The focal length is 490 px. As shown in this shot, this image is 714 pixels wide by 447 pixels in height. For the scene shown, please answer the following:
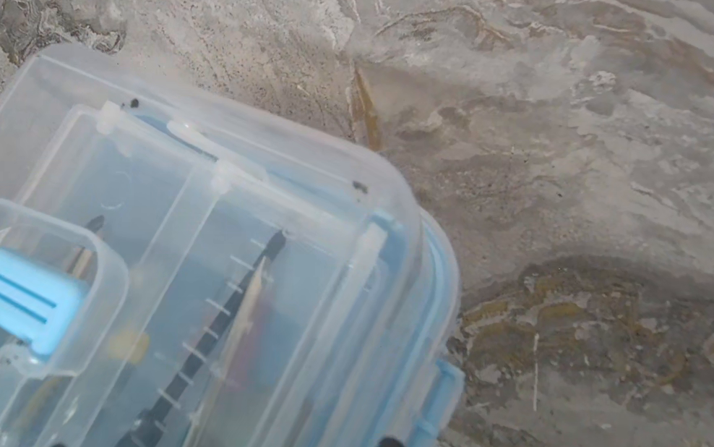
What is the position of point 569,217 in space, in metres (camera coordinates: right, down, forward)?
(0.080, -0.003, 0.230)

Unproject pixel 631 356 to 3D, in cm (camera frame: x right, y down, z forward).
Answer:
(9.1, 4.3, 21.0)

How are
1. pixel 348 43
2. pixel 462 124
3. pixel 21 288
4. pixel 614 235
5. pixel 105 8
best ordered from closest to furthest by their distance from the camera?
pixel 21 288, pixel 614 235, pixel 462 124, pixel 348 43, pixel 105 8

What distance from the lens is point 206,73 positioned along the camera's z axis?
11.19 inches

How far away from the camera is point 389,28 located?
0.902 feet

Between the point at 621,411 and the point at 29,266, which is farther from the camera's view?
the point at 621,411

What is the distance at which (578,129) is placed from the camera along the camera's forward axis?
0.794ft

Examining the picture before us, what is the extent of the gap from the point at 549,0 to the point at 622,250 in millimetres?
119

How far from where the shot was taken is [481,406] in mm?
209

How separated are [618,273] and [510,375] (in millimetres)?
55

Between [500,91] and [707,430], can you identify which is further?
[500,91]

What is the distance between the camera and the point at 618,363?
0.210 m

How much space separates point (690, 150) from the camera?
0.766 ft

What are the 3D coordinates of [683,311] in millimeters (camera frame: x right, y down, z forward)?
(109, 28, 214)

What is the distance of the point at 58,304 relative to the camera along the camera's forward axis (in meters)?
0.105

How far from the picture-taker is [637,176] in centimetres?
23.2

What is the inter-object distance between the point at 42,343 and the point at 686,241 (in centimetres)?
22.5

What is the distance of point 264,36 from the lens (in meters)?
0.287

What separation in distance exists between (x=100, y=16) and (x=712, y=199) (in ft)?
1.165

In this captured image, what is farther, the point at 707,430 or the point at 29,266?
the point at 707,430

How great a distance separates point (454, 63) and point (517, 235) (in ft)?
0.286

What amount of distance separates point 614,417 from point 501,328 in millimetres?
41

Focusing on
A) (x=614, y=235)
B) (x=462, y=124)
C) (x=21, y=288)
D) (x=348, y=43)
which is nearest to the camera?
(x=21, y=288)
